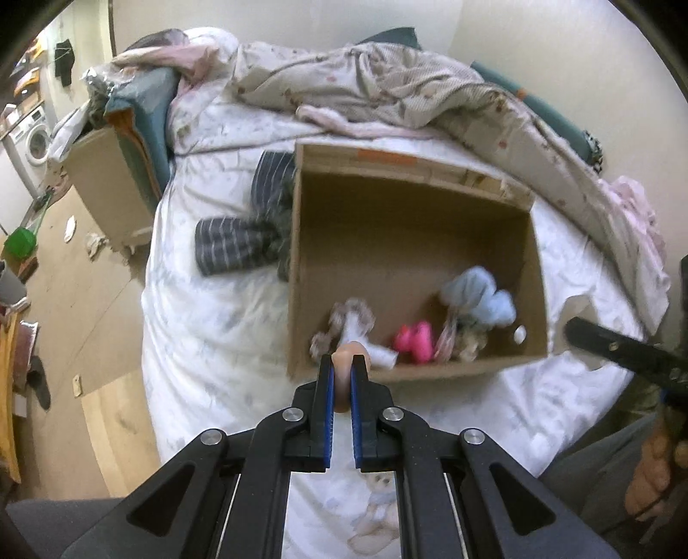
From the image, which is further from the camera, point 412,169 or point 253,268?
point 412,169

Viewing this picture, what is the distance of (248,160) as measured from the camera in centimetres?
47.6

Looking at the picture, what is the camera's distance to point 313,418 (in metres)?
0.079

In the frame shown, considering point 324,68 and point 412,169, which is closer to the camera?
point 412,169

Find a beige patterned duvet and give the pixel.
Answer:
[386, 81]

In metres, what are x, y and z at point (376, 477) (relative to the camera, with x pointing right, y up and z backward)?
(0.036, -0.192, -0.225)

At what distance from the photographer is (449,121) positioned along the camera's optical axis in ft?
2.028

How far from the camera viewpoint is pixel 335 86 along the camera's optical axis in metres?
0.553

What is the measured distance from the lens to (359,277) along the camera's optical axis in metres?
0.316

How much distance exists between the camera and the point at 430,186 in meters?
0.242

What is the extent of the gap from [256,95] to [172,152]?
32.4cm

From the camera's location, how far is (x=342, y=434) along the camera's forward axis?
247 mm

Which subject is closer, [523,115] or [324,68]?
[523,115]

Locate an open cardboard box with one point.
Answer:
[301, 258]

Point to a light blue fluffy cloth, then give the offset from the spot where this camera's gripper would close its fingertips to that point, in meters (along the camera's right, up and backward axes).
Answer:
(482, 296), offset (0.154, 0.031, -0.130)

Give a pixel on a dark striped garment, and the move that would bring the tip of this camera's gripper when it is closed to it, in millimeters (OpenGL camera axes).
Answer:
(240, 240), offset (-133, 104, -197)

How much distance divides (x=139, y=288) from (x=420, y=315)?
98.9cm

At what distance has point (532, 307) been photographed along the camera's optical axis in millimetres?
260

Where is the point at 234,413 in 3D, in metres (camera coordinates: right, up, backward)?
(-0.112, -0.126, -0.241)

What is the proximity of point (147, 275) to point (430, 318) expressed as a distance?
1.325ft

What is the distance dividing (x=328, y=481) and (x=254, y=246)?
29.3 cm
